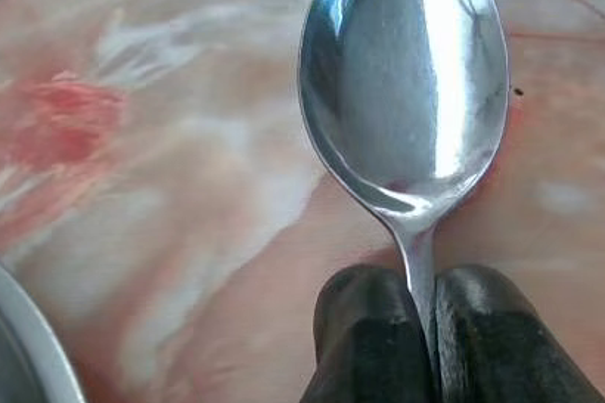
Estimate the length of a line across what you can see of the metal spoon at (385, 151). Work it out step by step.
True size ≈ 3.8 cm
Endpoints: (317, 151), (495, 151)
Size in the image = 495 − 317 = 178 px
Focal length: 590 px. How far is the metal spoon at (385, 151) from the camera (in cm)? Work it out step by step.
Distance from the camera = focal length × true size / size in the image = 590 × 3.8 / 178 = 12.6 cm
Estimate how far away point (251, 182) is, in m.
0.154
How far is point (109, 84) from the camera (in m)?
0.185
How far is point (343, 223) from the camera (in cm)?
14.1
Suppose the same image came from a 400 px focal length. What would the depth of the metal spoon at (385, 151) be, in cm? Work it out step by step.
Distance from the camera = focal length × true size / size in the image = 400 × 3.8 / 178 = 8.5 cm
